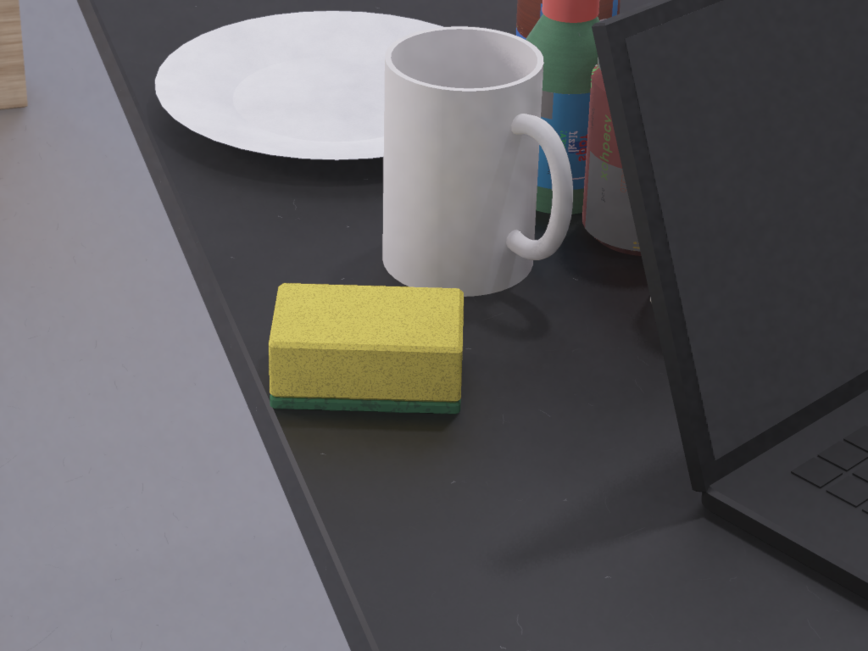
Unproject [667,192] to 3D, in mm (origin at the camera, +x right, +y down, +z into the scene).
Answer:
(98, -56, 885)

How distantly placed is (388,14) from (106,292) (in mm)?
1659

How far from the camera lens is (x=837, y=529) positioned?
0.887 metres

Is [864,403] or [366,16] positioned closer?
[864,403]

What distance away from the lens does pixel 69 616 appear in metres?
2.329

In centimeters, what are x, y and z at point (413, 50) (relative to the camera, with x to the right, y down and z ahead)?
(-1.1, -14.0, 107.2)

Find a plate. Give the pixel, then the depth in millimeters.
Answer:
(287,83), 1279 millimeters

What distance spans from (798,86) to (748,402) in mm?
142

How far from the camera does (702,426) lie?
0.907 m

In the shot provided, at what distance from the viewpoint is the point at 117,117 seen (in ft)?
11.239

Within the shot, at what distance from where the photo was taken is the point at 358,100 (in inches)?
49.64

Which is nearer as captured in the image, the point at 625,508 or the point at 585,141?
the point at 625,508

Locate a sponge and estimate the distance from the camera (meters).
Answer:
(366, 348), 0.960 meters

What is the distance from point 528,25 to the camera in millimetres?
1312

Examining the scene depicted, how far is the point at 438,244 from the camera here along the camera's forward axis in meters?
1.057

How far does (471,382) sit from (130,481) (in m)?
1.605

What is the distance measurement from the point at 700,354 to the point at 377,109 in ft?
1.319

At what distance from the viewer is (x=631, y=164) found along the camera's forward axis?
875mm

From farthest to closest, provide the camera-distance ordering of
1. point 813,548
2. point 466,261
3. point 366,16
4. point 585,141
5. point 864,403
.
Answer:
point 366,16 → point 585,141 → point 466,261 → point 864,403 → point 813,548
